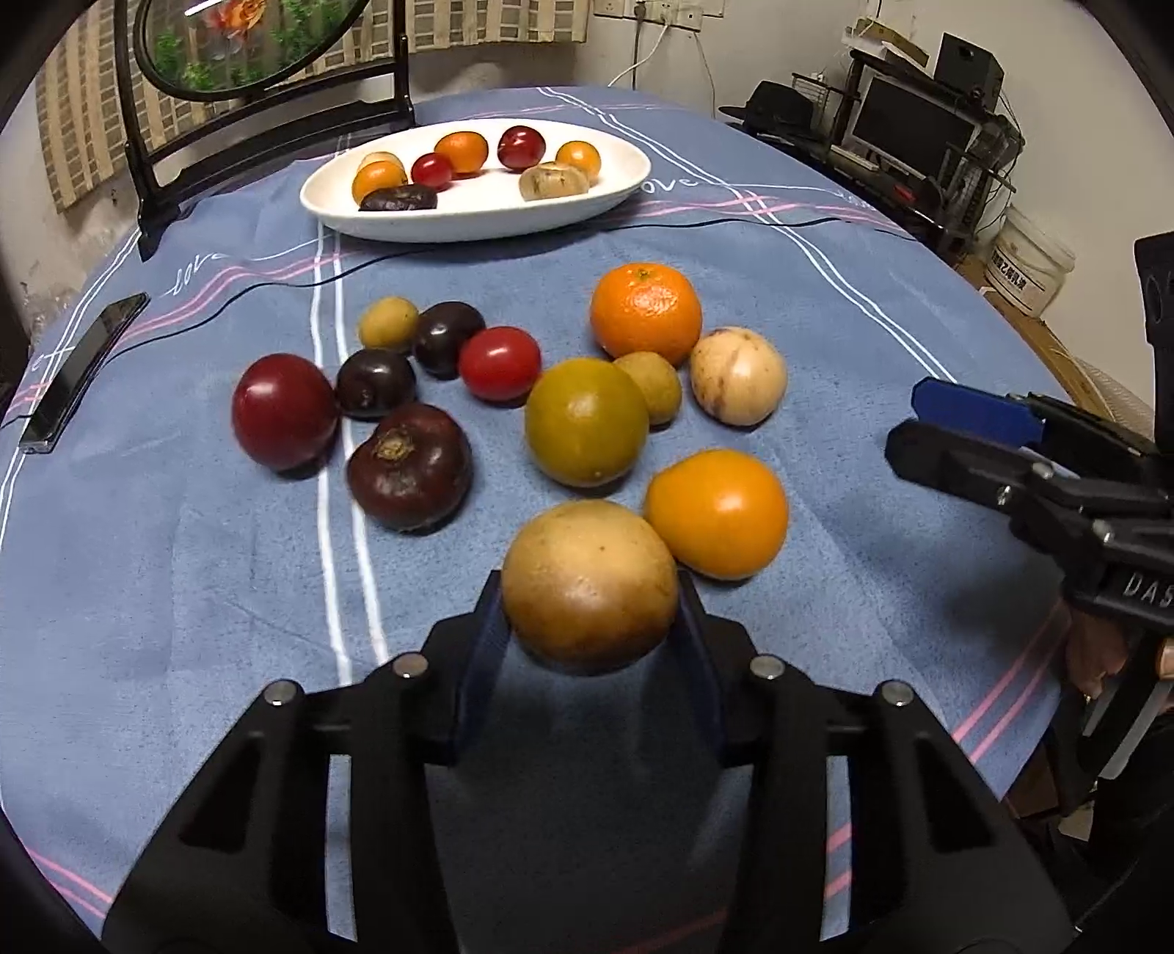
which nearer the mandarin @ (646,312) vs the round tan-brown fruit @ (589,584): The round tan-brown fruit
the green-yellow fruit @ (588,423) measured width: 3.8 cm
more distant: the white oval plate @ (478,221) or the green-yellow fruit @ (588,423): The white oval plate
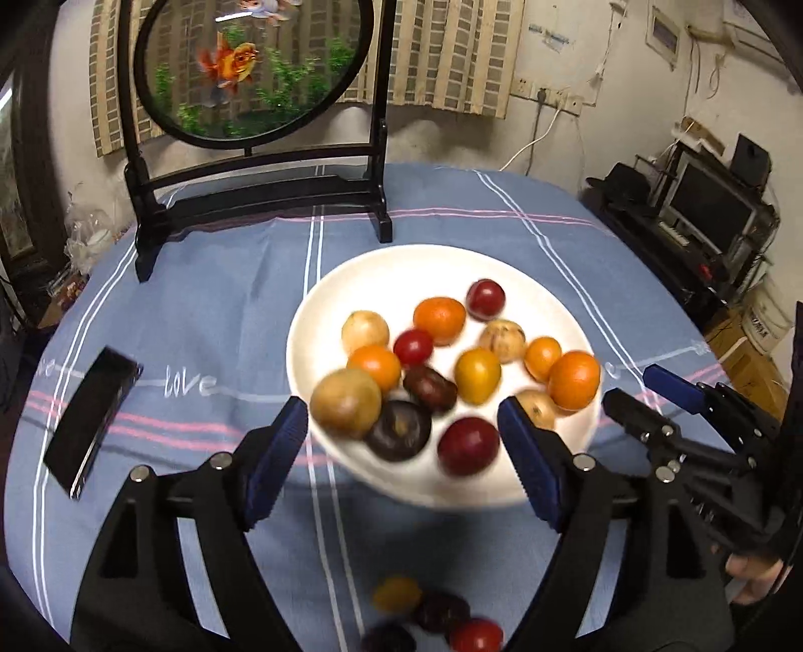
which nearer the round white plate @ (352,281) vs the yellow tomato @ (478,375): The yellow tomato
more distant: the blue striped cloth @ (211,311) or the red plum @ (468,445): The blue striped cloth
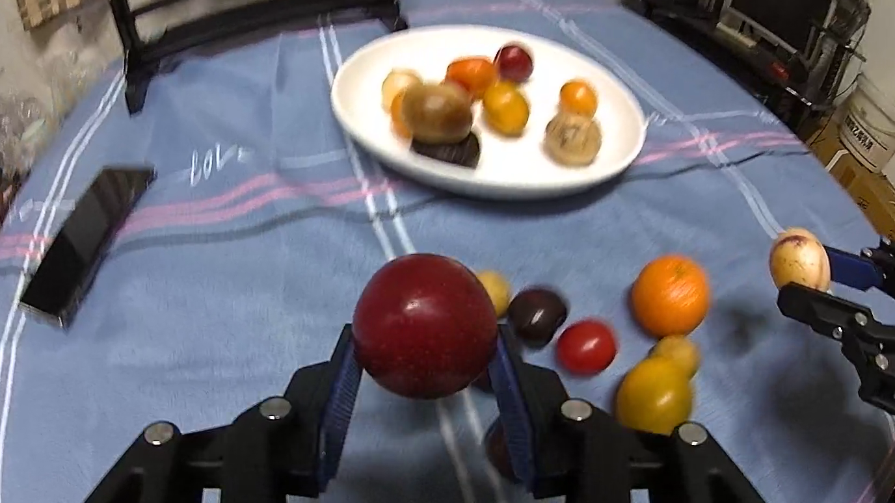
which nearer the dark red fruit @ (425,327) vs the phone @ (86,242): The dark red fruit
